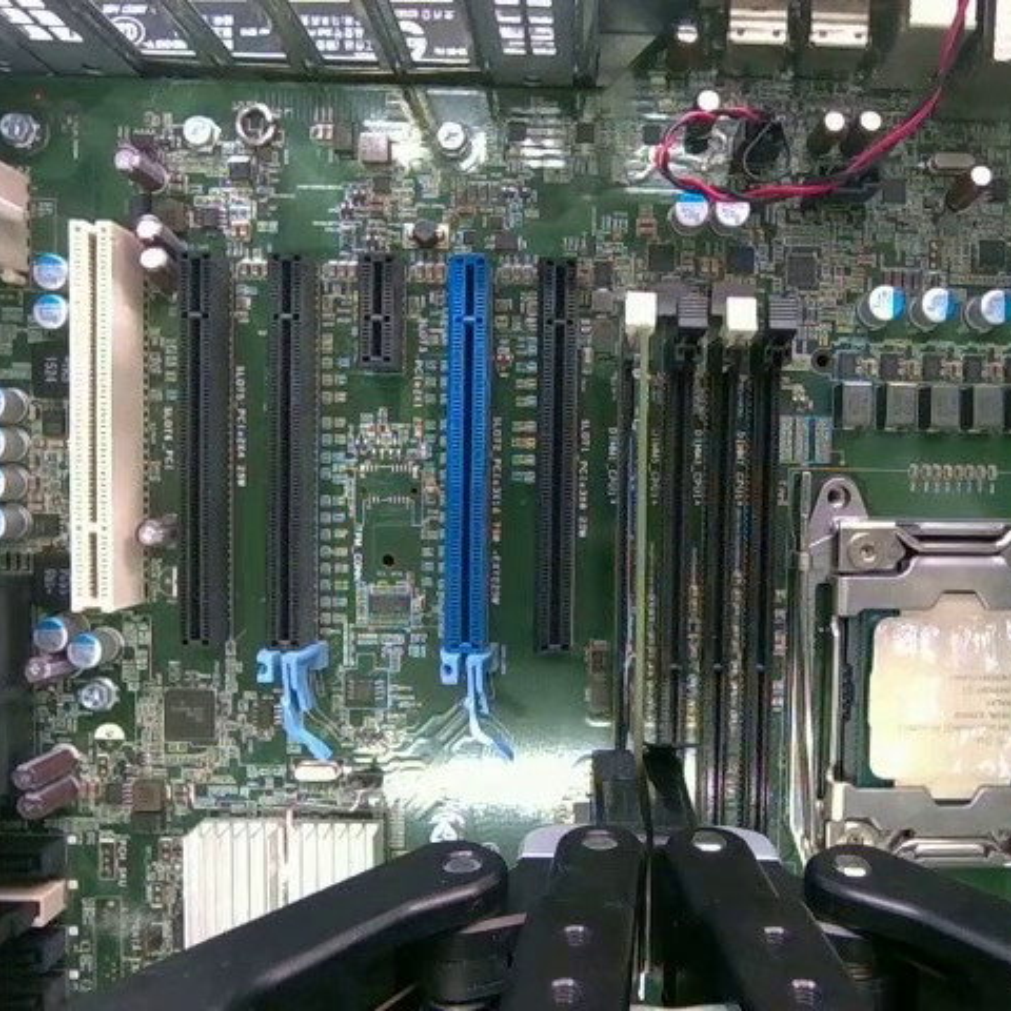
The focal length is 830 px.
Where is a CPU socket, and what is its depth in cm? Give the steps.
Position in the image: (955, 675)
Opposite edges: (947, 864), (956, 520)
Apparent size = √((956 − 947)² + (864 − 520)²) = 344 px
Actual size ≈ 8.3 cm
Distance from the camera = focal length × actual size ÷ apparent size = 830 × 8.3 ÷ 344 = 20.0 cm
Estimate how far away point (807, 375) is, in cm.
19.8
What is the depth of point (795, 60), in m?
0.19
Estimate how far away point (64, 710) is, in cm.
19.5
